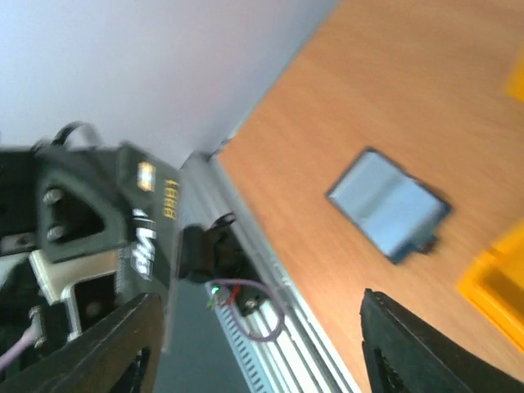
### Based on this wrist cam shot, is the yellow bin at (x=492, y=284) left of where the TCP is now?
No.

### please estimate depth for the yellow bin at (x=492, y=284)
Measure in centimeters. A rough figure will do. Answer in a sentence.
Judging by eye, the yellow bin at (x=492, y=284) is 36 cm from the camera.

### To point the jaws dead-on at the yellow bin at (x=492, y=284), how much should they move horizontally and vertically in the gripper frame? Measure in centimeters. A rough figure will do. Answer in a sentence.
Move the gripper 26 cm to the right and 17 cm down.

